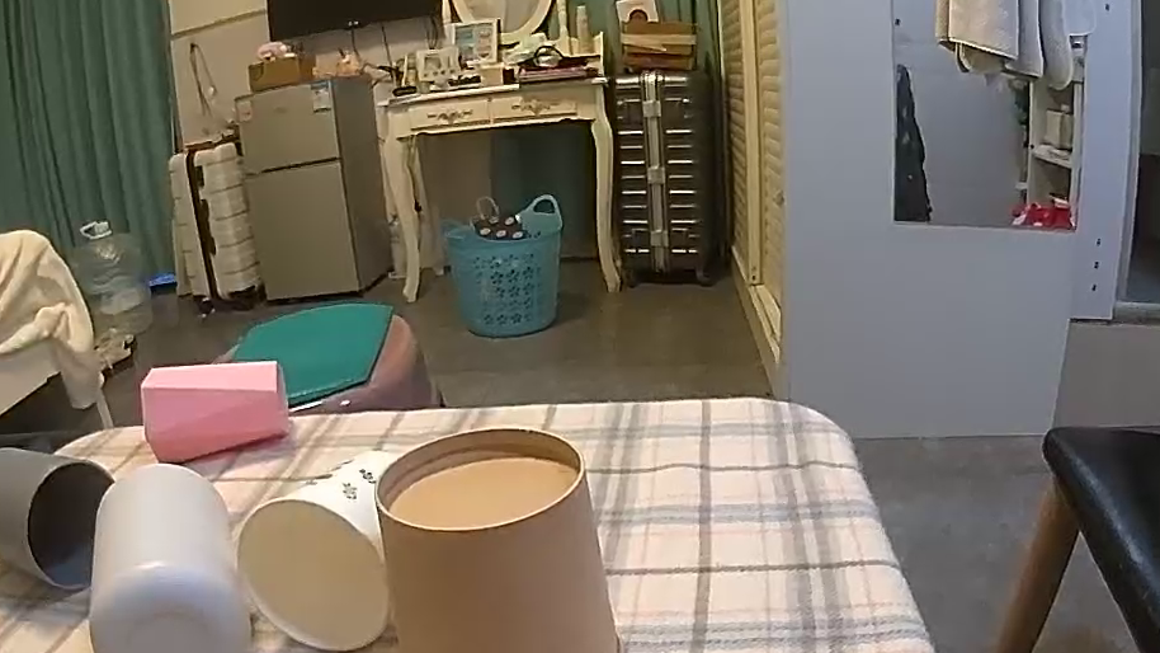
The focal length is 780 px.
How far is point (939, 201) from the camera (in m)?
1.299
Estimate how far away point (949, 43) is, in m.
1.152
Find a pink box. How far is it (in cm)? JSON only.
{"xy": [196, 412], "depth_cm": 48.0}
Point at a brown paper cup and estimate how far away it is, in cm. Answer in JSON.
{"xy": [491, 550], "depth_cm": 24.0}
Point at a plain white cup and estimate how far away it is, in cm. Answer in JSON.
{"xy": [168, 585], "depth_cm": 26.6}
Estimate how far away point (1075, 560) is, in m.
1.112
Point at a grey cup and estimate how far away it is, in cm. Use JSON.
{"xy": [26, 503], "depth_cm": 33.3}
